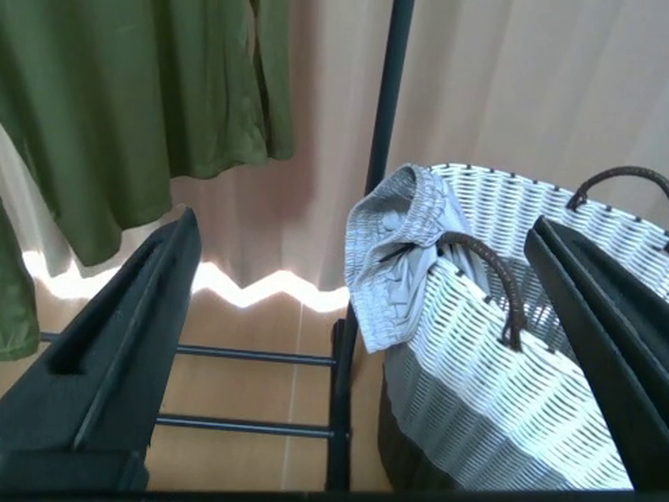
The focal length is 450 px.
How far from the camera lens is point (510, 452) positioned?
497 millimetres

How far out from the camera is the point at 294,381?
86.3cm

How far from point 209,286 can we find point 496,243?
62.1 centimetres

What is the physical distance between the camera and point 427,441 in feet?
1.969

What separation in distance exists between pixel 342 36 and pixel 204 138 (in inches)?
11.69

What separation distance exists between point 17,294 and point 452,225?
48.2 cm

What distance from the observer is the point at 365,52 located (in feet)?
2.477

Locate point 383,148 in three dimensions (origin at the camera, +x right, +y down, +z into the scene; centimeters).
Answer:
(6.0, -12.2, 54.0)

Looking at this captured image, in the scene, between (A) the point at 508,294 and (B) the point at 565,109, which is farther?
(B) the point at 565,109

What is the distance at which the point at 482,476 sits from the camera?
1.796 feet

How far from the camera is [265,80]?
62.8 cm

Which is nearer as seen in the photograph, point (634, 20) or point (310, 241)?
point (634, 20)

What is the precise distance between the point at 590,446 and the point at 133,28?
61.8 cm

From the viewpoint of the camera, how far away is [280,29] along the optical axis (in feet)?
1.968

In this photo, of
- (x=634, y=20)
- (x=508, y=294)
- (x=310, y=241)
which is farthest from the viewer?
(x=310, y=241)

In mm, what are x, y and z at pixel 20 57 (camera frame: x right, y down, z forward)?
(-292, -180, 417)

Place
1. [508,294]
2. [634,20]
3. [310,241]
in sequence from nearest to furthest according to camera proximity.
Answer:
[508,294] → [634,20] → [310,241]

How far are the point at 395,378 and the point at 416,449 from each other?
0.344 feet

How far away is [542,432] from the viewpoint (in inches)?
17.67

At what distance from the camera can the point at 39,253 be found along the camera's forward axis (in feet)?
3.149

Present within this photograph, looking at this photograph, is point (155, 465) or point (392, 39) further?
point (155, 465)

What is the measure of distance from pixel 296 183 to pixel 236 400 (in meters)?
0.428

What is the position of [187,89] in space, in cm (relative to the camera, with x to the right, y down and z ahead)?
(-18.5, -20.4, 57.1)
